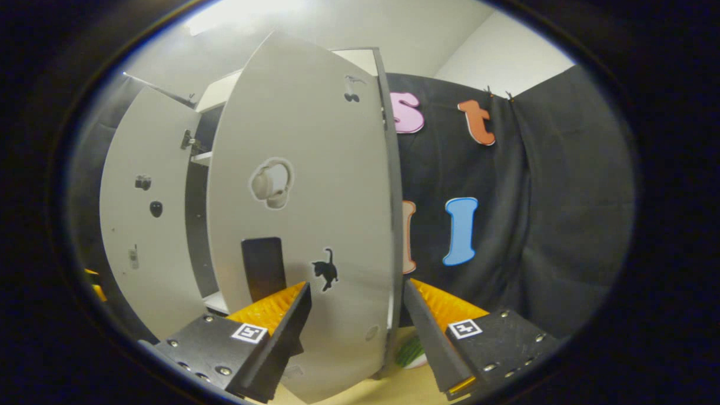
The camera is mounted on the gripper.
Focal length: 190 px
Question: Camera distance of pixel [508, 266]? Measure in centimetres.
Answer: 70.1 cm.

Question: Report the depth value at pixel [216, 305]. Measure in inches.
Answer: 13.4 in.

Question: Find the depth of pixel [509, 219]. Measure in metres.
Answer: 0.697 m.

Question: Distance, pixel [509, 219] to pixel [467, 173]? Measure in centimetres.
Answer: 34.4 cm.

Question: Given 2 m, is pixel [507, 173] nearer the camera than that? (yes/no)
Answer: Yes.

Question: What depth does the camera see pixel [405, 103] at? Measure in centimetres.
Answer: 71.5 cm.

